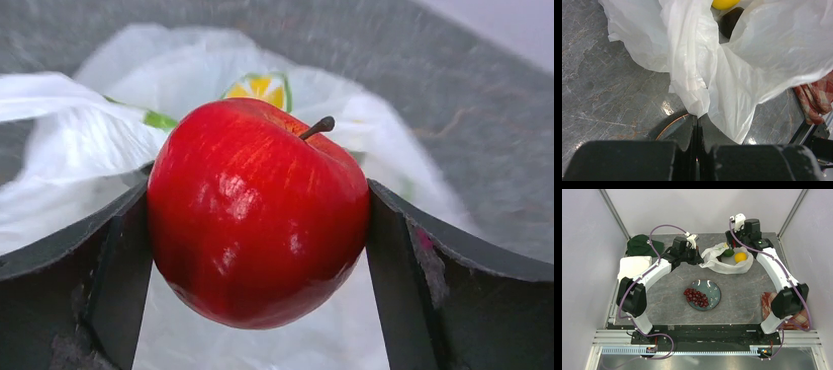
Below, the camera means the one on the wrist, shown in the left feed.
The red apple at (258, 211) is roughly 7.2 centimeters across.
Measured from the camera, the red apple at (258, 211) is 10.8 centimeters away.
